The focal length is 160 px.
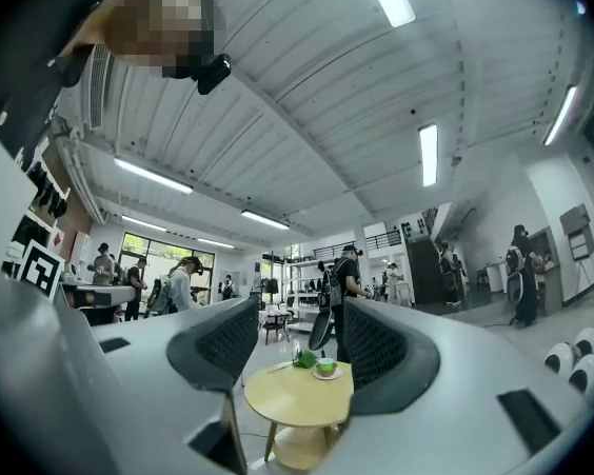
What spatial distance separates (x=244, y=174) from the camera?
235.3cm

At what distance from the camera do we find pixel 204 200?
2.994 meters

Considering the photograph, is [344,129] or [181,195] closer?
[344,129]

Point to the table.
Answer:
[297, 399]

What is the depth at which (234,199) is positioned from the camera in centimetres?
295.2

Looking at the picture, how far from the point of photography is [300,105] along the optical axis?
4.352ft

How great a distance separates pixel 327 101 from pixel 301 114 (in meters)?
0.305

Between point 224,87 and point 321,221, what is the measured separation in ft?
11.617

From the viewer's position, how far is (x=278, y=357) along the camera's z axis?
7.778ft

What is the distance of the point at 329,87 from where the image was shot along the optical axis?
3.719 feet

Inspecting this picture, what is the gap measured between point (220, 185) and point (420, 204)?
4.261m

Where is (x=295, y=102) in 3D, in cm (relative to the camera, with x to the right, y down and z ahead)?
(-2.0, -136.8, 129.1)

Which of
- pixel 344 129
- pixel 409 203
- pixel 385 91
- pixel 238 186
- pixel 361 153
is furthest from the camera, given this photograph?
pixel 409 203

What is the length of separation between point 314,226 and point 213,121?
140.49 inches

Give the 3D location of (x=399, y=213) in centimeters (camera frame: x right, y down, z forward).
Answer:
(244.0, -53.7, 335.0)

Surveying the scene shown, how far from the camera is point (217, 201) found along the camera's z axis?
2675 millimetres

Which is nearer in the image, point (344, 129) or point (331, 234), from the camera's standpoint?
point (344, 129)

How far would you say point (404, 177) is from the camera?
2.414 meters
